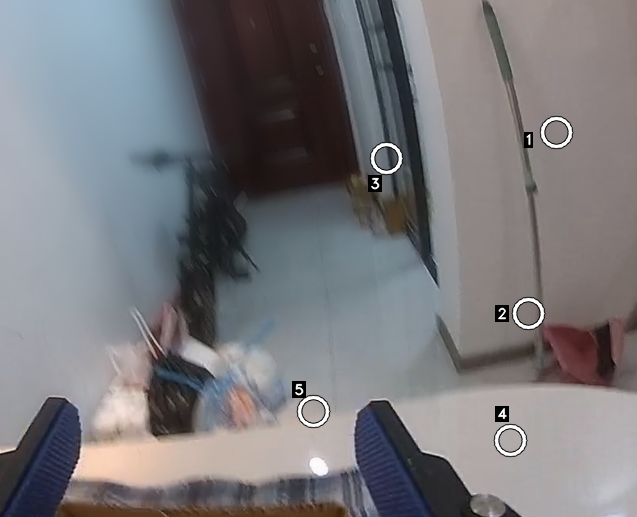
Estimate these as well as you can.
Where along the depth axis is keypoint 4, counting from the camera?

0.42 m

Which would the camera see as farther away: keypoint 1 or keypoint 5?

Keypoint 5

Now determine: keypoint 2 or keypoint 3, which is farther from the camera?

Keypoint 3

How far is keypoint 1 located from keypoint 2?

0.60 m

